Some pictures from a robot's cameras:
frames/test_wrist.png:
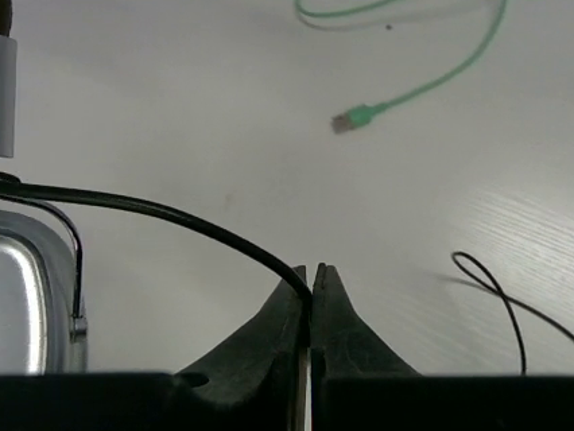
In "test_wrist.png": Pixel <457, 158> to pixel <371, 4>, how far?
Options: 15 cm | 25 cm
15 cm
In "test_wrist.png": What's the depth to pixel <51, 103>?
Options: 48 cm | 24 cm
48 cm
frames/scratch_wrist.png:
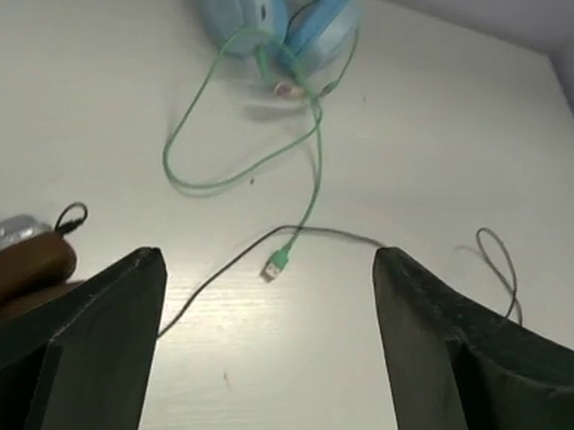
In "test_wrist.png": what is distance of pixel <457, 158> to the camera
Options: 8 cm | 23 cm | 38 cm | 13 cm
38 cm
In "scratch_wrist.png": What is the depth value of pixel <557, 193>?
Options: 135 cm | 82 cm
82 cm
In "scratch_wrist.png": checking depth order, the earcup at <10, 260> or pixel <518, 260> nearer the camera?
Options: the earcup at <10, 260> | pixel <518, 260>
the earcup at <10, 260>
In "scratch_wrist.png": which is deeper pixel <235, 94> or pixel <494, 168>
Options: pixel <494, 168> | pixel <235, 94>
pixel <494, 168>
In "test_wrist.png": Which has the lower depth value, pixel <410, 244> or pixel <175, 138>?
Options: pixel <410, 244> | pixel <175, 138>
pixel <410, 244>
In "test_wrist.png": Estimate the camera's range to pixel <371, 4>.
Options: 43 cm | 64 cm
43 cm
